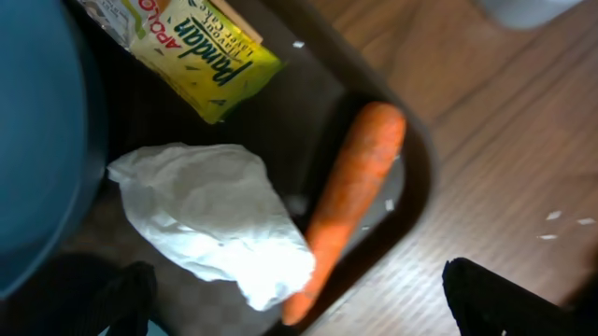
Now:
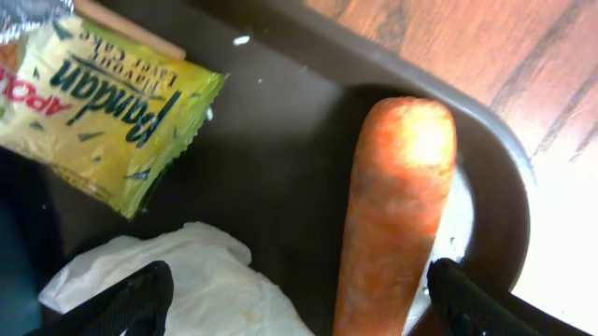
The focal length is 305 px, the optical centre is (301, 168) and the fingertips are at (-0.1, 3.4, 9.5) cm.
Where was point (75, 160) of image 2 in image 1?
[180, 79]
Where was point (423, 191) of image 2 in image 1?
[383, 152]
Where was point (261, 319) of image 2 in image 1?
[266, 211]
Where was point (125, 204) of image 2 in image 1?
[207, 116]
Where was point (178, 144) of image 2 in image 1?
[247, 92]
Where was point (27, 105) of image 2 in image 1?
[156, 37]
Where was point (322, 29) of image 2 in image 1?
[350, 54]
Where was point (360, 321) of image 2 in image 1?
[326, 221]
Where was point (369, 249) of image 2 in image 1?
[345, 179]
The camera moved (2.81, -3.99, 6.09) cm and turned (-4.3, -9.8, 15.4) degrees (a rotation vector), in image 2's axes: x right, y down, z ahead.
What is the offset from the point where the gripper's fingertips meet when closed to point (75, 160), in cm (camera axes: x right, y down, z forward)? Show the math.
Match in image 1: (180, 79)
Lens distortion: small
Corrected for the turn = (180, 79) rotated by (4.3, 9.8, -15.4) degrees = (214, 87)
Shift in x = 214 − 75 = 139 px
Pixels from centre = 214 − 301 = -87 px
Depth = (focal length × move right − pixels from centre × move ahead) / shift = (305 × 2.81 − (-87) × 6.09) / 139 = (857.05 − (-529.83)) / 139 = 1386.88 / 139 = 10.0 cm
Right of the camera = (x − centre x) × depth / focal length = (75 − 301) × 10.0 / 305 = -7.4 cm
Down from the camera = (y − centre y) × depth / focal length = (160 − 168) × 10.0 / 305 = -0.3 cm
Offset = (right, down, depth) − fingertips = (-7.4, -0.3, 10.0) − (-0.1, 3.4, 9.5) = (-7.3, -3.7, 0.5) cm
If I closed now, would that point be between the fingertips? no
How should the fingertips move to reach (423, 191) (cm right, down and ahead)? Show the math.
Match in image 1: (383, 152)
Lens distortion: small
Corrected for the turn = (383, 152) rotated by (4.3, 9.8, -15.4) degrees = (432, 97)
Shift in y = 97 − 191 = -94 px
Pixels from centre = 97 − 168 = -71 px
Depth = (focal length × move down − pixels from centre × move ahead) / shift = (305 × (-3.99) − (-71) × 6.09) / (-94) = (-1216.95 − (-432.39)) / (-94) = -784.56 / (-94) = 8.3 cm
Right of the camera = (x − centre x) × depth / focal length = (423 − 301) × 8.3 / 305 = 3.3 cm
Down from the camera = (y − centre y) × depth / focal length = (191 − 168) × 8.3 / 305 = 0.6 cm
Offset = (right, down, depth) − fingertips = (3.3, 0.6, 8.3) − (-0.1, 3.4, 9.5) = (3.4, -2.8, -1.2) cm
If I closed now, would that point be between the fingertips? no
